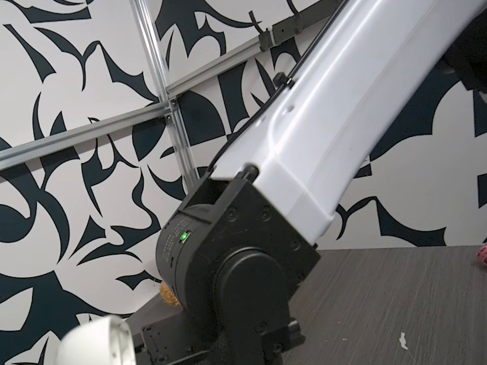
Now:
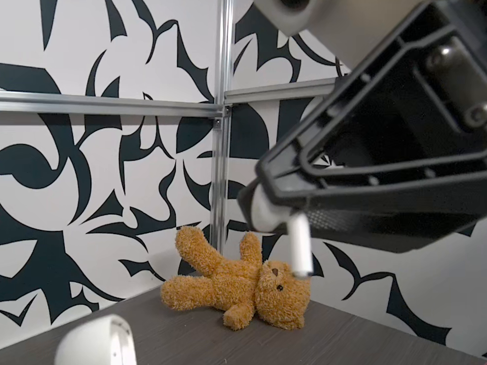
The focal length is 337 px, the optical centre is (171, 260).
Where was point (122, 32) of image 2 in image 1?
[50, 70]
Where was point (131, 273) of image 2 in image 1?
[132, 286]
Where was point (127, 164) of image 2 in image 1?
[95, 188]
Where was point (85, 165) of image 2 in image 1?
[55, 203]
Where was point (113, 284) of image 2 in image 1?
[118, 303]
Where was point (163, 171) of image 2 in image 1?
[132, 182]
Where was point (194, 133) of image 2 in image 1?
[150, 136]
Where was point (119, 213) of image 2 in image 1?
[102, 235]
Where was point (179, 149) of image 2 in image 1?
[141, 156]
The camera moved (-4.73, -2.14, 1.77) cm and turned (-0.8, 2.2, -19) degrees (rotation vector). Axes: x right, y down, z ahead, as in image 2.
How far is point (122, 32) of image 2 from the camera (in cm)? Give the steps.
Match in image 1: (50, 70)
Lens distortion: small, but non-square pixels can throw off triangulation
Estimated depth ≈ 69.7 cm
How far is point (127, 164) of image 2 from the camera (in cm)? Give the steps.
Match in image 1: (95, 188)
Lens distortion: small, but non-square pixels can throw off triangulation
Estimated depth ≈ 78.7 cm
